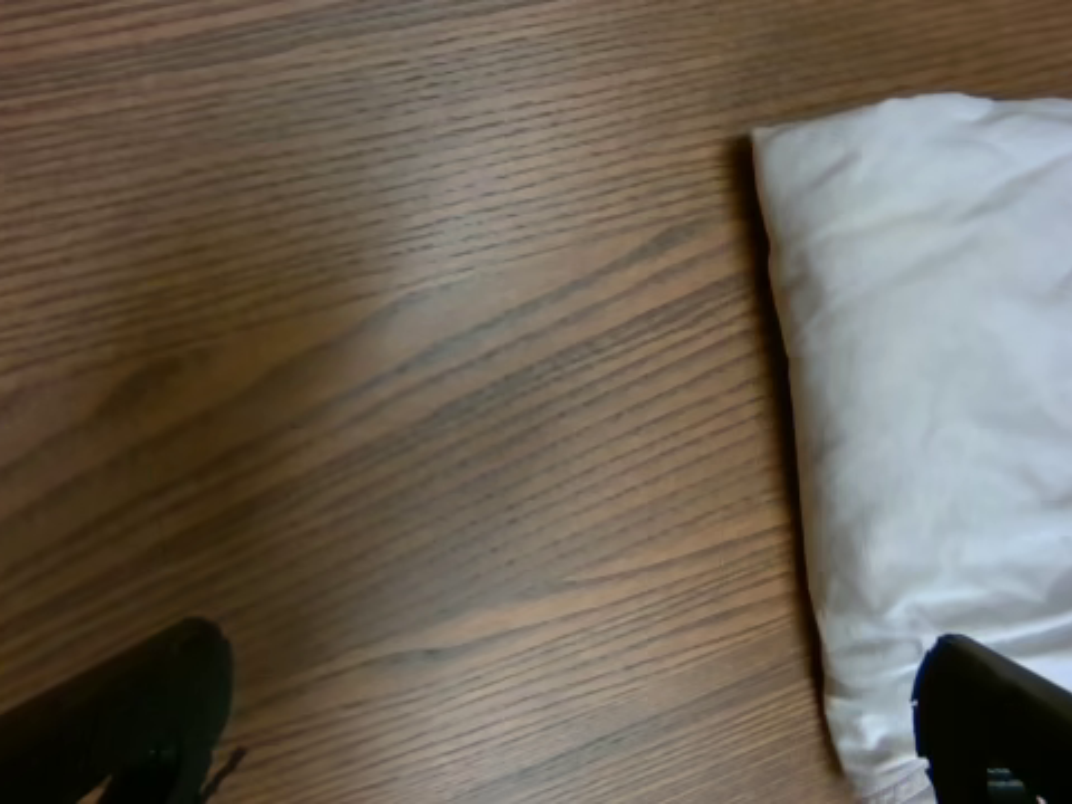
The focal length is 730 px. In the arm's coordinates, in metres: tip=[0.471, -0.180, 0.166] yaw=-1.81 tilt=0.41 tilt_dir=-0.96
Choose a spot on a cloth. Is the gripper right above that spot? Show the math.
Cloth: at (1030, 253)
Spot straight below the gripper: (445, 426)
Error right in the picture ≈ 0.242 m
Error up in the picture ≈ 0.066 m
Picture right, in the arm's axes = (cos(yaw), sin(yaw)) = (cos(-1.81), sin(-1.81)) = (-0.237, -0.972)
Picture up, in the arm's axes = (-sin(yaw), cos(yaw)) = (0.972, -0.237)
Move = error right × picture right + error up × picture up = 0.242 × (-0.237, -0.972) + 0.066 × (0.972, -0.237) = (0.007, -0.251) m
New position = tip + move = (0.471, -0.180) + (0.007, -0.251) = (0.478, -0.431) m
Distance to move = √(0.007² + (-0.251)²) = 0.251 m
Lined up (within 0.02 m)? 0.251 ≥ 0.02, so no
